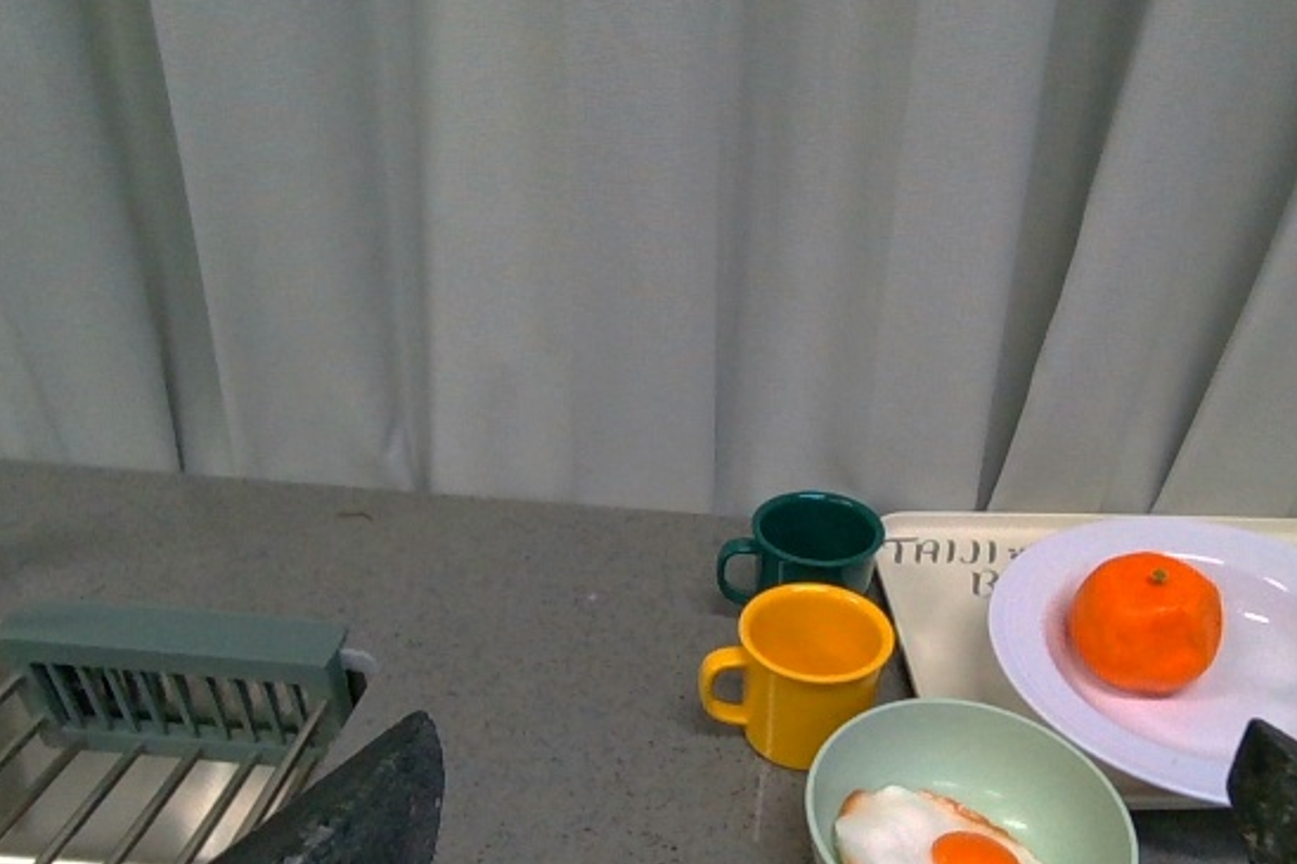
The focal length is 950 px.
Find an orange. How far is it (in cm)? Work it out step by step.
Location: (1146, 614)
Opposite edges: (1075, 599), (1216, 646)
Size in the image = √((1216 - 1075)² + (646 - 599)²) = 149 px
True size ≈ 7.5 cm
Distance from the camera = focal length × true size / size in the image = 950 × 7.5 / 149 = 47.8 cm
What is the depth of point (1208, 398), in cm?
62.1
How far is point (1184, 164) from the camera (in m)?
0.539
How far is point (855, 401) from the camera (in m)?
0.634
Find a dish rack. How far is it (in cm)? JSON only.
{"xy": [152, 732], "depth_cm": 54.0}
